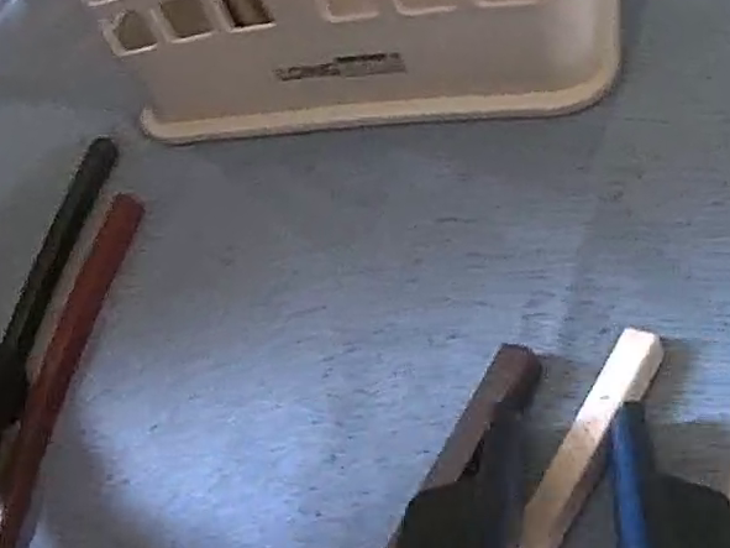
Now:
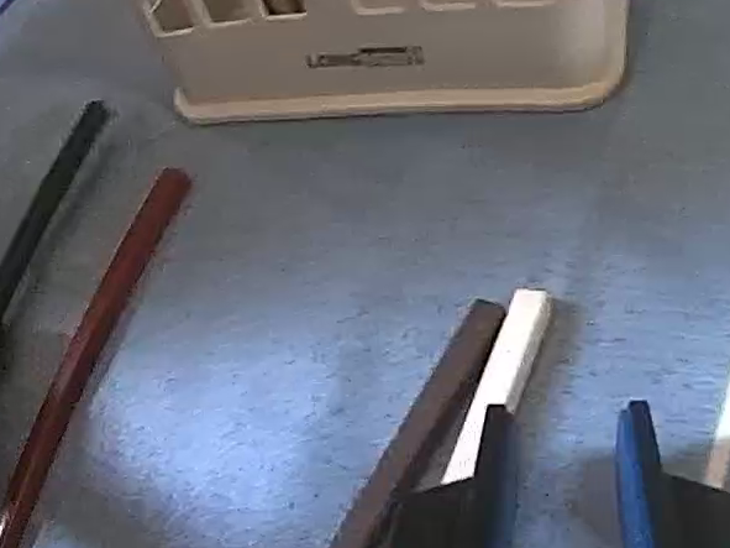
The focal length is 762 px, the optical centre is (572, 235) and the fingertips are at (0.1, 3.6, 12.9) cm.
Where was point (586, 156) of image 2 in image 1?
[581, 165]
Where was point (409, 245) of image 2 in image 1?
[396, 272]
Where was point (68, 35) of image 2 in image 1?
[31, 57]
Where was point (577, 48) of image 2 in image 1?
[566, 47]
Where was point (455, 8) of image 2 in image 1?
[432, 10]
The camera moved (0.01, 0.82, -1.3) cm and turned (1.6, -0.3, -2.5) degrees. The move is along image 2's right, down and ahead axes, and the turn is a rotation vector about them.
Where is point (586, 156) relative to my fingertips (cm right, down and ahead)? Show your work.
In image 1: (581, 165)
Lens distortion: small
Without the rotation = (581, 165) rotated by (-1.6, 0.3, 2.5) degrees = (588, 187)
Disparity in y = 187 - 156 = 31 px
Pixels from centre = 187 - 235 = -48 px
Depth = (focal length · move down - pixels from centre · move ahead) / disparity = (762 · 0.82 - (-48) · (-1.3)) / 31 = (624.84 - 62.4) / 31 = 562.44 / 31 = 18.1 cm
Right of the camera = (x - centre x) · depth / focal length = (586 - 572) · 18.1 / 762 = 0.3 cm
Down from the camera = (y - centre y) · depth / focal length = (156 - 235) · 18.1 / 762 = -1.9 cm
Offset = (right, down, depth) - fingertips = (0.3, -1.9, 18.1) - (0.1, 3.6, 12.9) = (0.2, -5.5, 5.2) cm
Between the fingers? no
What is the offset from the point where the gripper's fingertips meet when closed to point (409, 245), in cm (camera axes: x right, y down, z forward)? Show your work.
In image 1: (396, 272)
Lens distortion: small
Without the rotation = (396, 272) rotated by (-1.6, 0.3, 2.5) degrees = (398, 286)
Disparity in y = 286 - 245 = 41 px
Pixels from centre = 286 - 235 = 51 px
Depth = (focal length · move down - pixels from centre · move ahead) / disparity = (762 · 0.82 - 51 · (-1.3)) / 41 = (624.84 - (-66.3)) / 41 = 691.14 / 41 = 16.9 cm
Right of the camera = (x - centre x) · depth / focal length = (409 - 572) · 16.9 / 762 = -3.6 cm
Down from the camera = (y - centre y) · depth / focal length = (245 - 235) · 16.9 / 762 = 0.2 cm
Offset = (right, down, depth) - fingertips = (-3.6, 0.2, 16.9) - (0.1, 3.6, 12.9) = (-3.7, -3.4, 4.0) cm
Between the fingers? no
